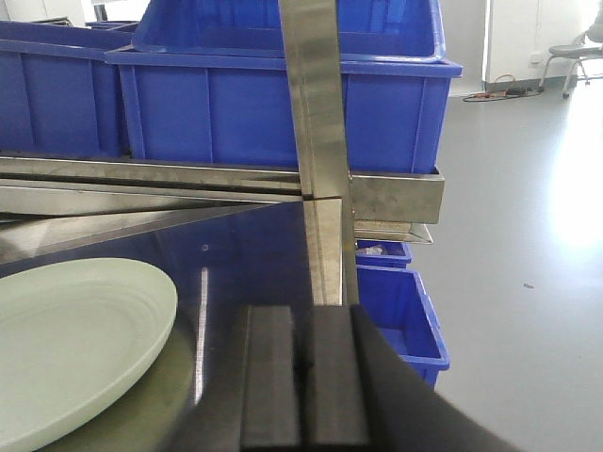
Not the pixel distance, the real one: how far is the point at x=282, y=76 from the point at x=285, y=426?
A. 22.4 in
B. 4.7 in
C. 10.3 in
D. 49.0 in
A.
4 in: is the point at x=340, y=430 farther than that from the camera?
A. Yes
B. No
B.
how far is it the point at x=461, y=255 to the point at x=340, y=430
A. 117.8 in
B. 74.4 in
B.
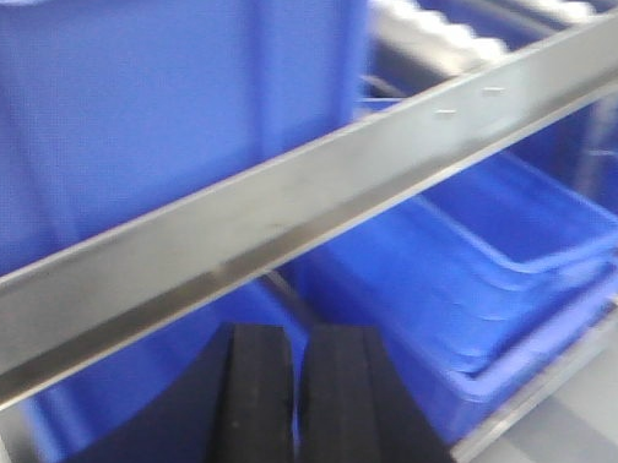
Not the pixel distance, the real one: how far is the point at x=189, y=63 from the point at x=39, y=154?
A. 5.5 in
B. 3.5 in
B.
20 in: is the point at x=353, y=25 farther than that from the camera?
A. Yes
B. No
B.
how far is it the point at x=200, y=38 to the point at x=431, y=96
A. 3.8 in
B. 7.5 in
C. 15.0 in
B.
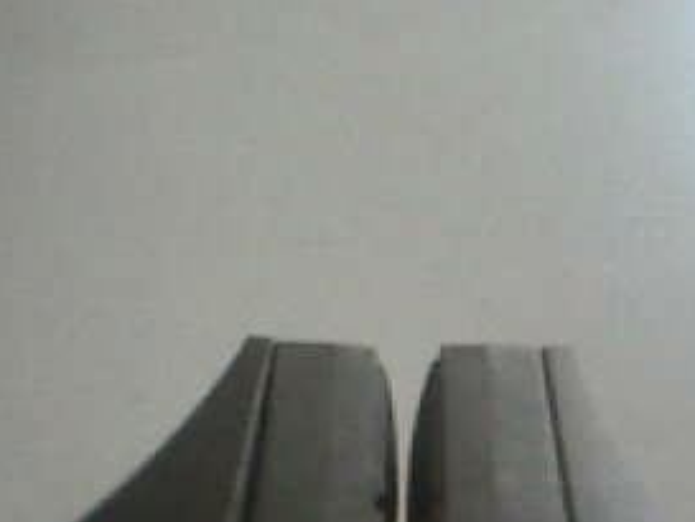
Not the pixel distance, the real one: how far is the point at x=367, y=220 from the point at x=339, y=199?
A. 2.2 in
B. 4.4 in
A.
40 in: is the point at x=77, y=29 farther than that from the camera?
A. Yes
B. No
A.
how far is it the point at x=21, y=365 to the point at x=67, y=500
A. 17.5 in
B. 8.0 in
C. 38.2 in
B.
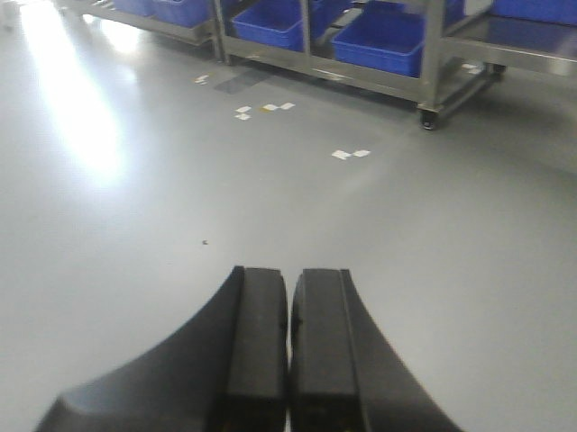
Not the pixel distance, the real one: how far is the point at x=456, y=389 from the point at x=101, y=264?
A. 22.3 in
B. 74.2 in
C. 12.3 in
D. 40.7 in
D.
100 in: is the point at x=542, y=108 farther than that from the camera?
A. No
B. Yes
A.
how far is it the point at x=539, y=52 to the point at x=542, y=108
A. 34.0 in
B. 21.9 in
B.
